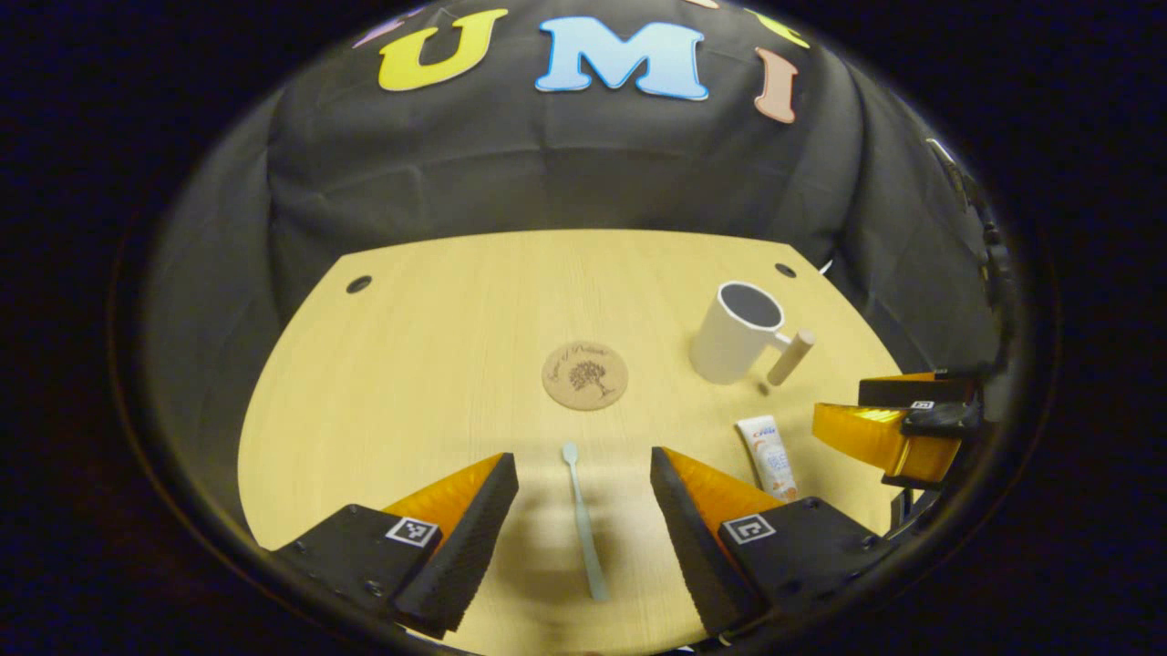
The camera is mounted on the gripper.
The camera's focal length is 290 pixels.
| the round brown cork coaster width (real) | 104 millimeters |
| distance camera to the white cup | 322 millimeters |
